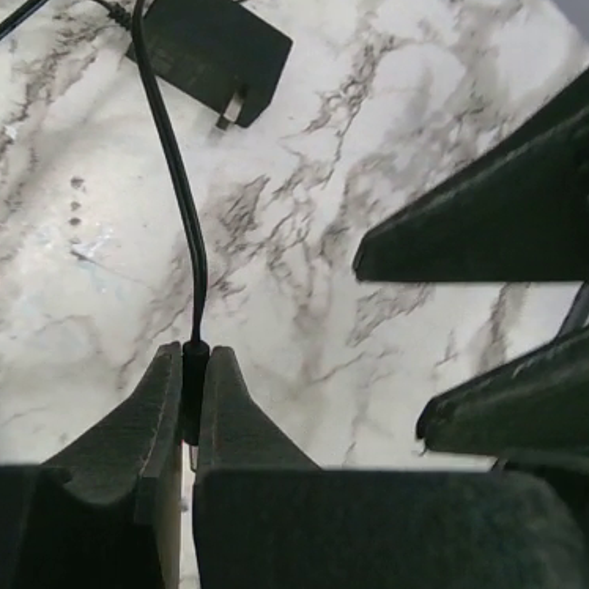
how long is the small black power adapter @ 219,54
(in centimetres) Roughly 7 centimetres at its longest.
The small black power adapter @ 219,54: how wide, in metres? Just about 0.05 metres.
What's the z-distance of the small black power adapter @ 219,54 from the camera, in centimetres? It's about 30 centimetres away.
